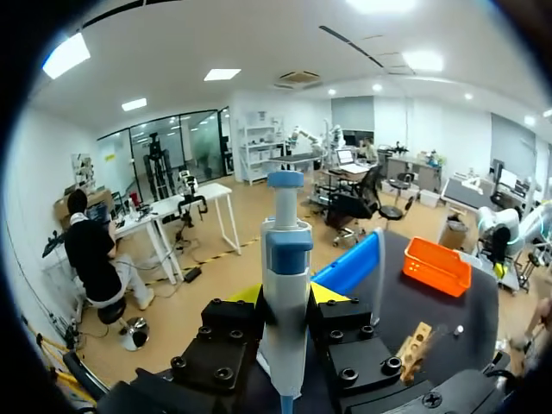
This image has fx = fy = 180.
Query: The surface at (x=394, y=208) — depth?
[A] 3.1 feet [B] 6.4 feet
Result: B
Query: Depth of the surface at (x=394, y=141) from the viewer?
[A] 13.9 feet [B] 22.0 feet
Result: A
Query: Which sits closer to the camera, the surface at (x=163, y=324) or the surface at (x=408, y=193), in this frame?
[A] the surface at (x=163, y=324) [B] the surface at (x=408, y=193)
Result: A
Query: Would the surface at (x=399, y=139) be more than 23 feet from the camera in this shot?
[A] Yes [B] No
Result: B
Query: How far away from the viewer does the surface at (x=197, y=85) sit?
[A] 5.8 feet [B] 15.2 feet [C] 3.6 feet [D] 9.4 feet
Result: D
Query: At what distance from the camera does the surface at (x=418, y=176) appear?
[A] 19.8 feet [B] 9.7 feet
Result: B
